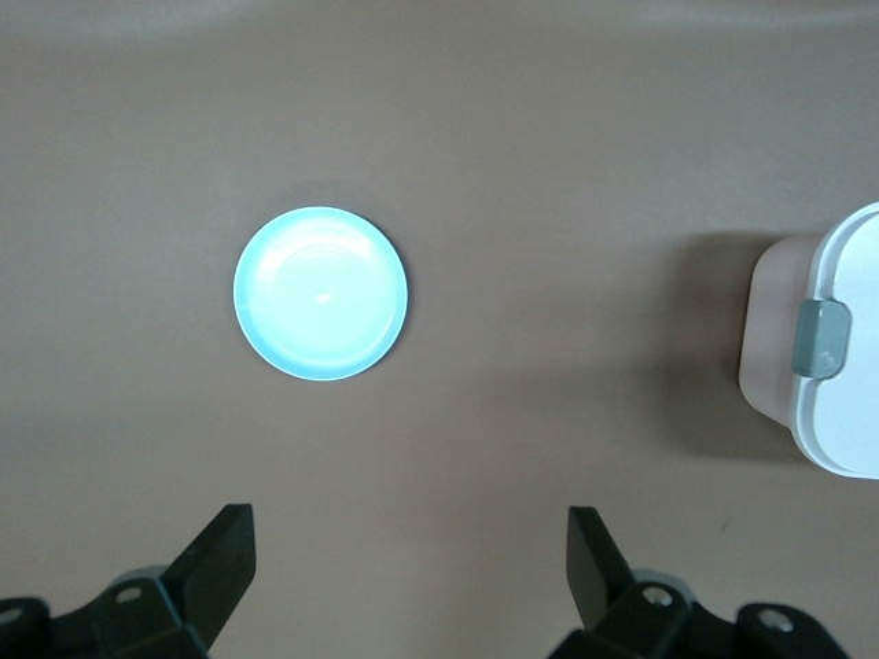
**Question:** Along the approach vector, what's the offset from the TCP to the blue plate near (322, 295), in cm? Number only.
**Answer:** 42

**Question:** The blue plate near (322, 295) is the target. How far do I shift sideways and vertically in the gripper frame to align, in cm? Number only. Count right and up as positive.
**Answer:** [-12, 7]

